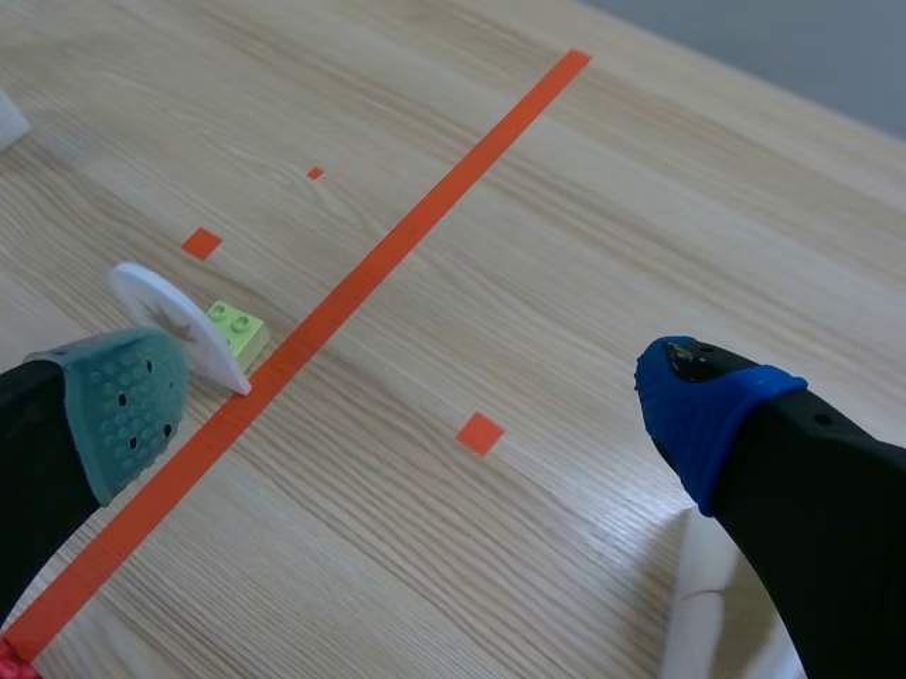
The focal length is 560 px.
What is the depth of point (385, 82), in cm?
43.3
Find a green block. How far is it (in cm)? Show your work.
Pixel: (244, 331)
Edges: (224, 303), (259, 356)
Size in pixels = √((259 - 224)² + (356 - 303)²) = 64 px
Physical size ≈ 3.6 cm
Depth = focal length · physical size / size in pixels = 560 · 3.6 / 64 = 31.5 cm
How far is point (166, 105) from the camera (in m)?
0.411
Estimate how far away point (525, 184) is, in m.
0.390
